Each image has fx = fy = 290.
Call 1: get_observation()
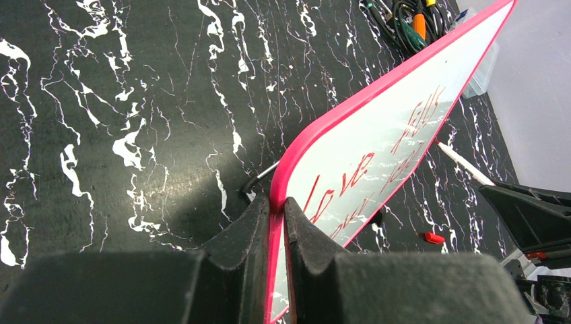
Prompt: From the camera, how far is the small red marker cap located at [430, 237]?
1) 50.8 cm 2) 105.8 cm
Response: 1

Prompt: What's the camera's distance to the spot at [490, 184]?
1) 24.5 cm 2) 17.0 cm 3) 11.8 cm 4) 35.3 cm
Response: 4

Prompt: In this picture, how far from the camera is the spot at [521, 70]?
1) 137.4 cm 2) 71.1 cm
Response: 2

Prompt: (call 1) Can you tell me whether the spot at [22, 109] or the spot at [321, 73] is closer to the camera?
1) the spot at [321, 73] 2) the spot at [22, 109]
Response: 2

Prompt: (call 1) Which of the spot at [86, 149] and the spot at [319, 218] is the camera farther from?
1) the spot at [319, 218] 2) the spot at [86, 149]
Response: 2

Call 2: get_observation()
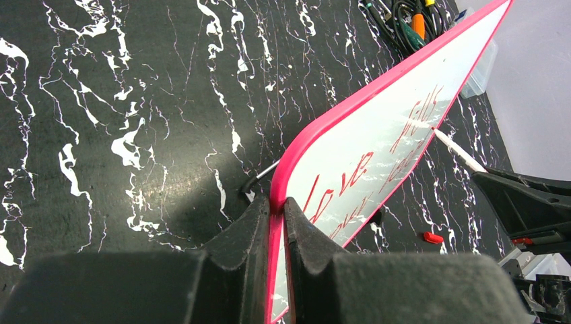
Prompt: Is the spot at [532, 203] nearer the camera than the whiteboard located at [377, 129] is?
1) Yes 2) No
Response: 2

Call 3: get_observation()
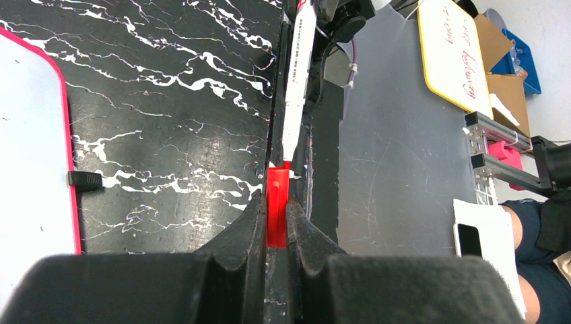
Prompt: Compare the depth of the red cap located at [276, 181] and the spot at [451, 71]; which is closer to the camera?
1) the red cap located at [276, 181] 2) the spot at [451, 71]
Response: 1

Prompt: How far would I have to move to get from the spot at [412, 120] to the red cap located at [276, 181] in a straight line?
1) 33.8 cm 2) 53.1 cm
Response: 2

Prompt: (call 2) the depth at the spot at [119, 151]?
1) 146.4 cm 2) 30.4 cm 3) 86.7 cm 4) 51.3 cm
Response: 2

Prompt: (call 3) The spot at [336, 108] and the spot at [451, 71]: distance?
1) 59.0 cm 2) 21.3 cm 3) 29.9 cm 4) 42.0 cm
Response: 4

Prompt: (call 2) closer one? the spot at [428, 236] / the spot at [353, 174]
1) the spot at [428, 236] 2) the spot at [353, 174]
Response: 2

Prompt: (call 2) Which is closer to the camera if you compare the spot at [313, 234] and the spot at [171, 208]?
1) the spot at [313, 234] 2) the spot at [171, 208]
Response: 1

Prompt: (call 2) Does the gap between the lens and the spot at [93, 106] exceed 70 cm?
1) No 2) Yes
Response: 1

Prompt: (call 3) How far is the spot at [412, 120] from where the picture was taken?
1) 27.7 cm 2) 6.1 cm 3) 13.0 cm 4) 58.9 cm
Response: 4

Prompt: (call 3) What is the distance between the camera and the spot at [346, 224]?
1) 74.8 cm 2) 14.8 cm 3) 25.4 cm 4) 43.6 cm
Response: 4

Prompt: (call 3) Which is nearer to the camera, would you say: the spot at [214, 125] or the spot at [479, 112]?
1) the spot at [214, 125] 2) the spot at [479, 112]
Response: 1

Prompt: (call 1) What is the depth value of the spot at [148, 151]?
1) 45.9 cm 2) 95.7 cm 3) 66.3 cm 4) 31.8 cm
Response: 4

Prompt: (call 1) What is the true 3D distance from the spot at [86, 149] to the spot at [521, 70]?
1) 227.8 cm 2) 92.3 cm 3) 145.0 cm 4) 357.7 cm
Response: 2

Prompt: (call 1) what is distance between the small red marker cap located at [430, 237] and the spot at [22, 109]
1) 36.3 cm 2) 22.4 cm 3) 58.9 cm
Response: 3

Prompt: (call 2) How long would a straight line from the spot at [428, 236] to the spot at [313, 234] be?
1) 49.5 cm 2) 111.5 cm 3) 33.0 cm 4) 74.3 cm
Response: 1

